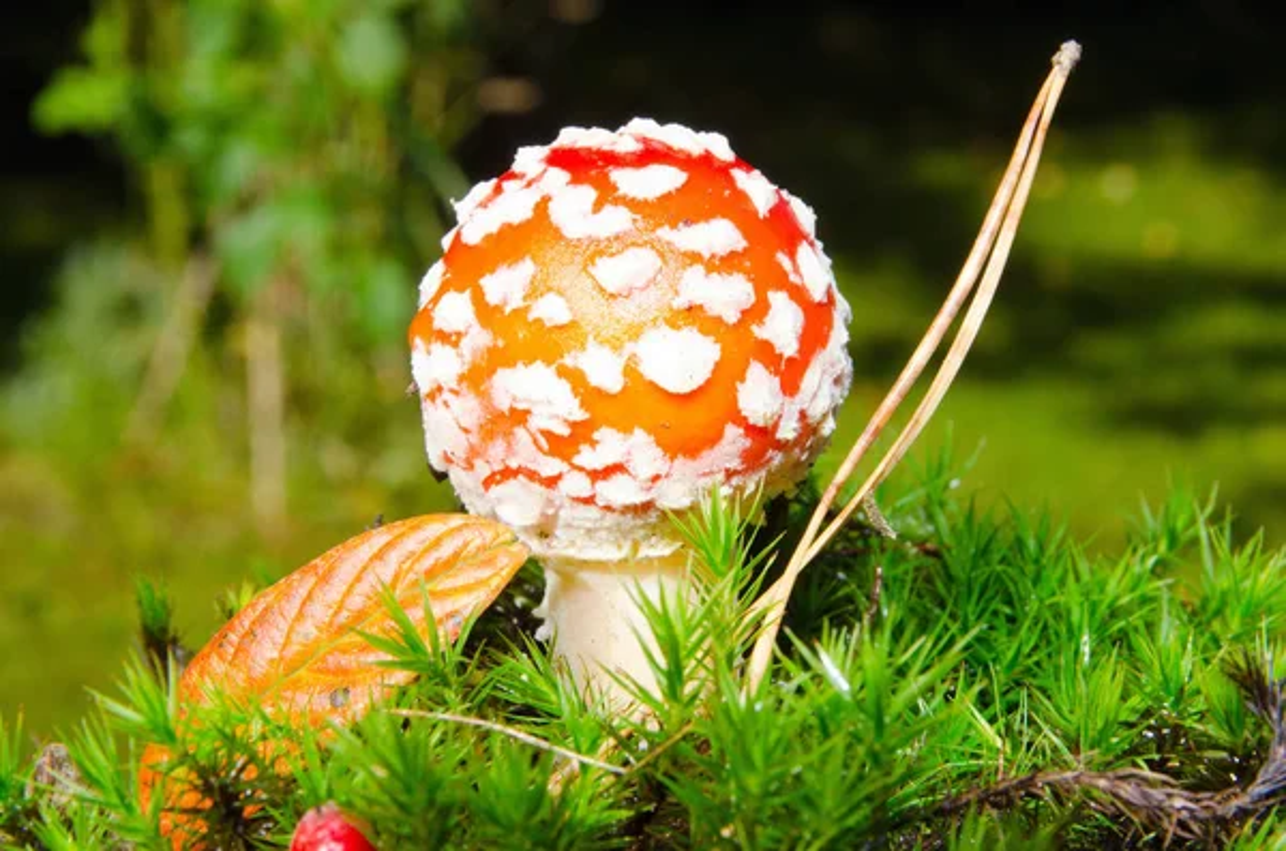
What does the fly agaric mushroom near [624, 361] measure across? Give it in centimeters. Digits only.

3.9

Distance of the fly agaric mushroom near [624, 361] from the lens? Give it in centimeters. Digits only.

20.9

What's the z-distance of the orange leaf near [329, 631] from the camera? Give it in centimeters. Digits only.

21.6

